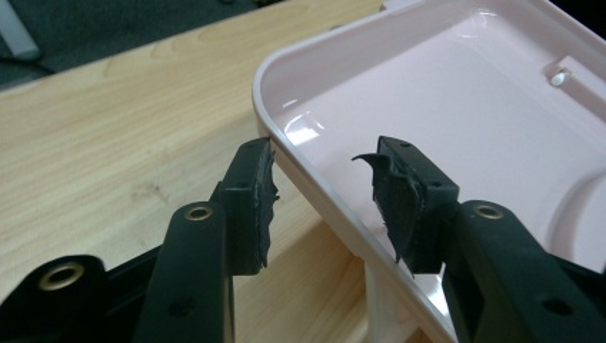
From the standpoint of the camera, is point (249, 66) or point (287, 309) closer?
point (287, 309)

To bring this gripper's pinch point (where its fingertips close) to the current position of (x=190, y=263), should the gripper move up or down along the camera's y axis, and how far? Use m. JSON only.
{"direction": "down", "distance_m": 0.022}

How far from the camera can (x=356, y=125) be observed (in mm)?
184

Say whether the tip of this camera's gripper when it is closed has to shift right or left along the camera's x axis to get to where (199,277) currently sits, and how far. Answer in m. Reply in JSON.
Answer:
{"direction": "left", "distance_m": 0.023}

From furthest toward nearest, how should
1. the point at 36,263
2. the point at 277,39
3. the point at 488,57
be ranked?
the point at 277,39 → the point at 488,57 → the point at 36,263

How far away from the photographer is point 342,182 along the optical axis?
16.6cm

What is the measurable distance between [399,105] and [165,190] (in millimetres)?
165

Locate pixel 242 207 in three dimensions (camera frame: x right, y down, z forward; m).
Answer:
(-0.016, 0.009, 0.080)

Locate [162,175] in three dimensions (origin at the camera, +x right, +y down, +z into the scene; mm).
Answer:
(-97, 2, 214)

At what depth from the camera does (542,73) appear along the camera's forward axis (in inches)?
9.65

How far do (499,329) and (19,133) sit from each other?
0.276 m

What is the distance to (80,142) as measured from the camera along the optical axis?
0.698 feet

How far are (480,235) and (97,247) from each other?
0.200 m

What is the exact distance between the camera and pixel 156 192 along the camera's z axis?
0.207m

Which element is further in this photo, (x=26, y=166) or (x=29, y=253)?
(x=26, y=166)

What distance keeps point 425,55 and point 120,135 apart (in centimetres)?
22.6

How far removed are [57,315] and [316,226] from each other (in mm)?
176

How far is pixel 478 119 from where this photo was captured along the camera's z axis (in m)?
0.210

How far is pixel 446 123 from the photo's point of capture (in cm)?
20.2

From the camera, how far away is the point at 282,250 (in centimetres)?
20.6

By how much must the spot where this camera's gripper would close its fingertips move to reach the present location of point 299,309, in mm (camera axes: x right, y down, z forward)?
(-7, 89, 83)

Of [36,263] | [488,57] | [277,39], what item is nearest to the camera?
[36,263]

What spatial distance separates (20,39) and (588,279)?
4.642 ft

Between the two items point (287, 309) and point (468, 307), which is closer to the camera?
point (468, 307)

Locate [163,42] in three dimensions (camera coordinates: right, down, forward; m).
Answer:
(-0.125, -0.116, 0.277)

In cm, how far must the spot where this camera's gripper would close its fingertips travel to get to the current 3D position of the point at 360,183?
6.7

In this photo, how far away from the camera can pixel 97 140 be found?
216 mm
